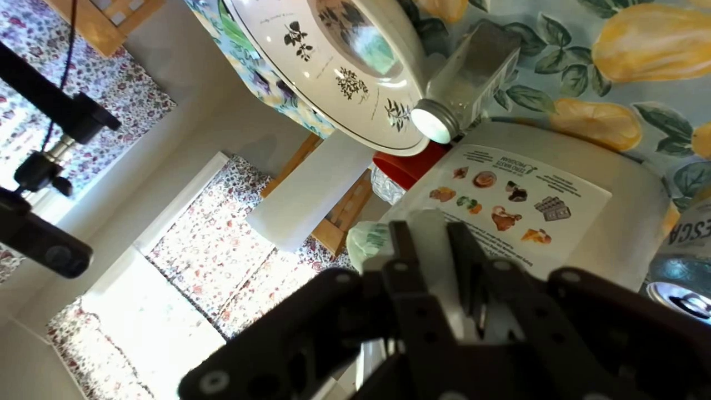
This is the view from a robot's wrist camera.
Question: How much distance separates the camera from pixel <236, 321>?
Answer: Approximately 1740 mm

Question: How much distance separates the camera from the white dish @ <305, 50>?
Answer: Approximately 601 mm

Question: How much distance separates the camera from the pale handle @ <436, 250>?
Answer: Approximately 154 mm

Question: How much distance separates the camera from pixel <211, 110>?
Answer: Approximately 2392 mm

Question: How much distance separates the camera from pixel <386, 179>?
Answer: Approximately 727 mm

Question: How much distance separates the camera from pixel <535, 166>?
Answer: Approximately 389 mm

